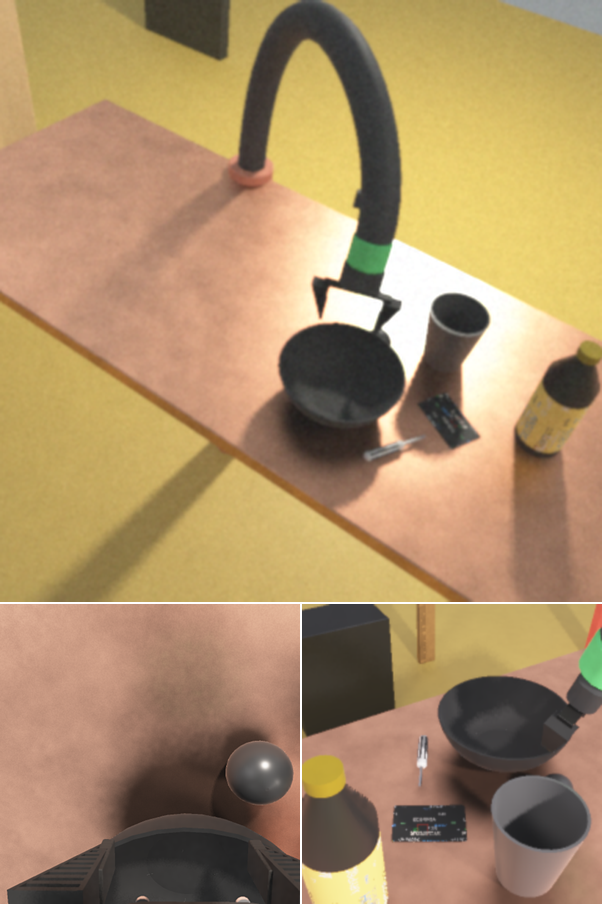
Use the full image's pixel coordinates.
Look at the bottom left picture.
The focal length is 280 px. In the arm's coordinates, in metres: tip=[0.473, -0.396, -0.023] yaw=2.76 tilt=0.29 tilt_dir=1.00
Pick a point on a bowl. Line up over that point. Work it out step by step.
Bowl: pixel (183, 861)
Where the gripper would land: (181, 819)
Error right in the image ≈ 0.005 m
Error up in the image ≈ -0.074 m
Image right, in the arm's axes = (cos(yaw), sin(yaw)) = (cos(2.76), sin(2.76)) = (-0.928, 0.372)
Image up, in the arm's axes = (-sin(yaw), cos(yaw)) = (-0.372, -0.928)
Move = error right × image right + error up × image up = 0.005 × (-0.928, 0.372) + (-0.074) × (-0.372, -0.928) = (0.023, 0.071) m
Goal = tip + move = (0.473, -0.396) + (0.023, 0.071) = (0.496, -0.325) m
Distance to move = √(0.023² + 0.071²) = 0.075 m
Lined up to begin with (within 0.02 m)? 0.075 ≥ 0.02, so no
